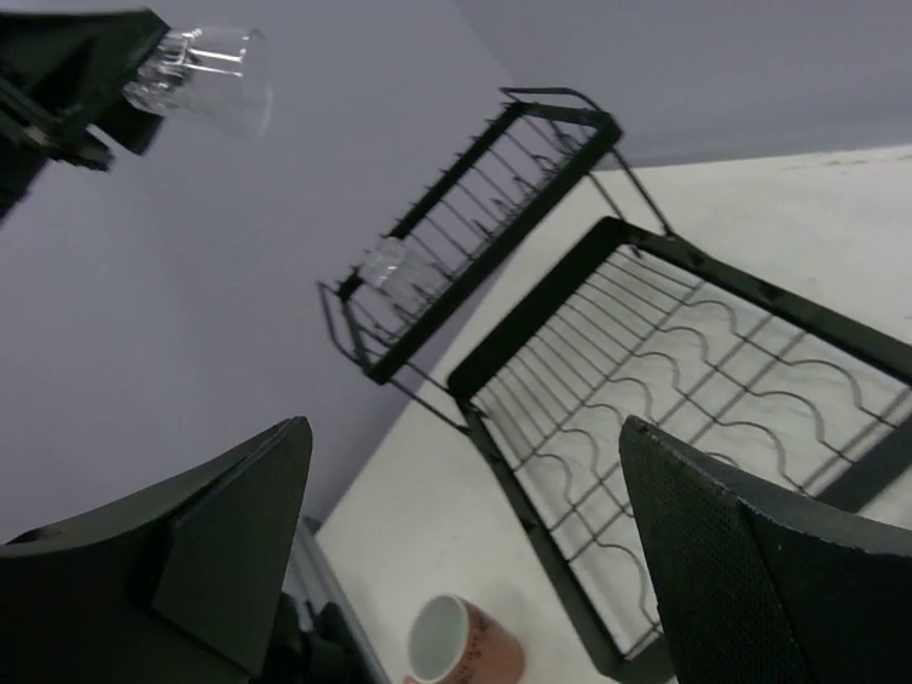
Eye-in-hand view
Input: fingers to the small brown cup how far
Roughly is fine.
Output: 38 centimeters
